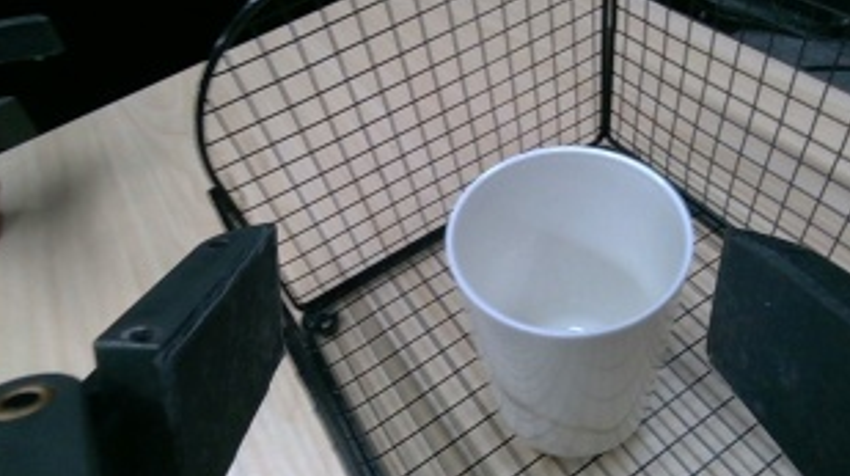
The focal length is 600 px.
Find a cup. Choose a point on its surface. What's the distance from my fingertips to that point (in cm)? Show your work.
Where the fingertips would meet: at (483, 249), depth ≈ 11.2 cm
Cup: at (570, 284), depth ≈ 25.0 cm
Forward = object depth - fingertip depth = 25.0 - 11.2 = 13.8 cm
Right of the fingertips ≈ 4.7 cm
Down from the fingertips ≈ 2.3 cm
Total distance = sqrt(forward^2 + right^2 + down^2) = sqrt(13.8^2 + 4.7^2 + 2.3^2) = 14.8 cm
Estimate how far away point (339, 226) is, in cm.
35.4
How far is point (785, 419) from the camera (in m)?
0.081
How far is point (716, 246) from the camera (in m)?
0.297
